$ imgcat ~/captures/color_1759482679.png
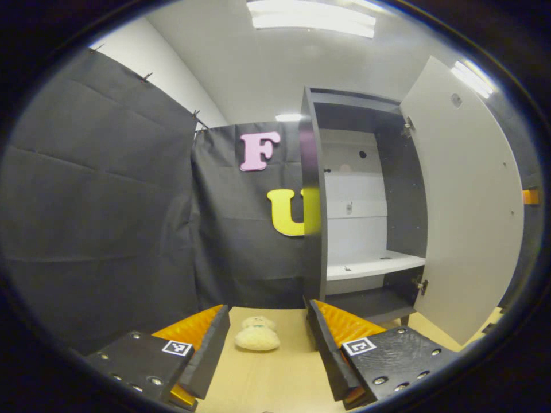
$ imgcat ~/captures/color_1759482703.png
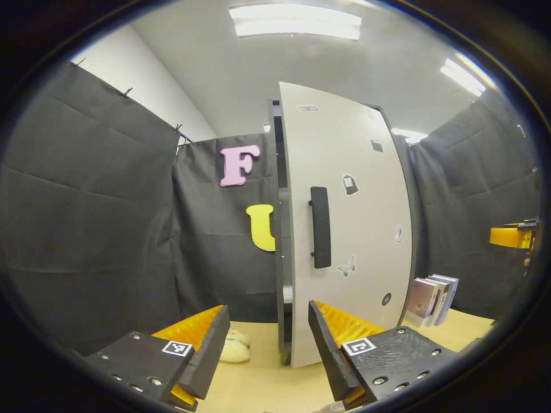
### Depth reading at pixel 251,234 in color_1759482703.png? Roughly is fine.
About 26 cm

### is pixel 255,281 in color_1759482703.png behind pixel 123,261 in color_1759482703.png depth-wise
Yes

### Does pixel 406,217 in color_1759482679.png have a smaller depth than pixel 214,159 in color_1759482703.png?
Yes

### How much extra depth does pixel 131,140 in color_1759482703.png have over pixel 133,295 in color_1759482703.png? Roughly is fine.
About 4 cm

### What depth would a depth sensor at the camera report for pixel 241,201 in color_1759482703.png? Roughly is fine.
About 28 cm

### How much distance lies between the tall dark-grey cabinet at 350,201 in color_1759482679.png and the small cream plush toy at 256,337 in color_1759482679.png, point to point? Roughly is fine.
About 16 cm

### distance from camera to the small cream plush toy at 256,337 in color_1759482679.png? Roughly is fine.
About 11 cm

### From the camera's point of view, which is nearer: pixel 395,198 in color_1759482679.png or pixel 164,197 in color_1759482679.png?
Pixel 395,198 in color_1759482679.png

